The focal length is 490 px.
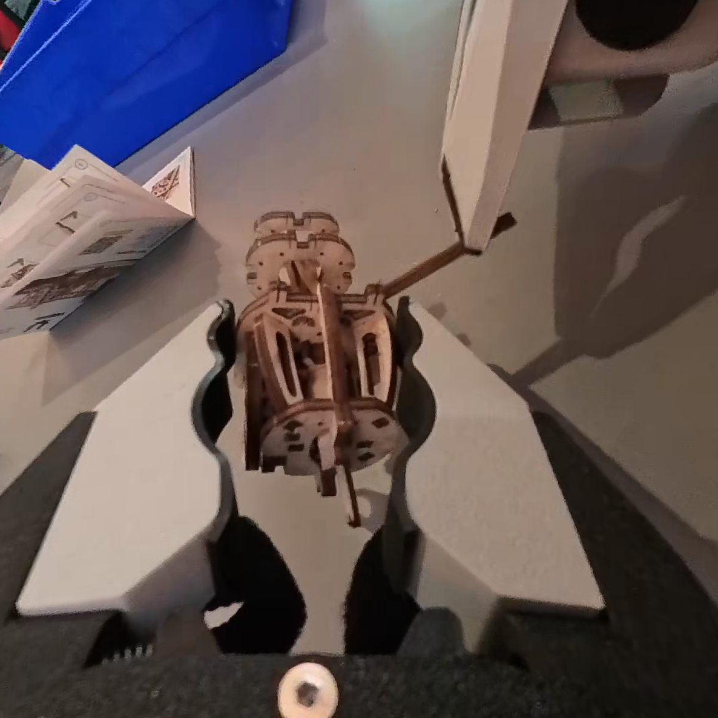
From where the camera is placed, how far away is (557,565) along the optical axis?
0.070m

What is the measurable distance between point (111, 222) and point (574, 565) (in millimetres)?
259

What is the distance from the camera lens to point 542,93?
0.473 ft

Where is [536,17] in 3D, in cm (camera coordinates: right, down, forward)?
(3.7, -7.2, 10.6)

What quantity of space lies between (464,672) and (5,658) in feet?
0.170

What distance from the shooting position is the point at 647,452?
138mm

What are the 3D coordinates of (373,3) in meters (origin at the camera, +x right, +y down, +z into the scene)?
(0.008, -0.234, 0.323)

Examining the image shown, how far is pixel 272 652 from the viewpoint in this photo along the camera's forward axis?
163 millimetres

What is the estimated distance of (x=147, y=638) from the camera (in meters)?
0.063

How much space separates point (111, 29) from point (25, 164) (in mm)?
440

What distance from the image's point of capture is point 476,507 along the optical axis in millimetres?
77

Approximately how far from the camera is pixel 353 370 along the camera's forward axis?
122 mm

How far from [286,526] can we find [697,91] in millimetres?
210

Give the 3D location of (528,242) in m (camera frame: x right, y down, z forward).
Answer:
(0.061, -0.043, 0.185)

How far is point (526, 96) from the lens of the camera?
113mm

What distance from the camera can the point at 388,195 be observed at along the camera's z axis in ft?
0.770
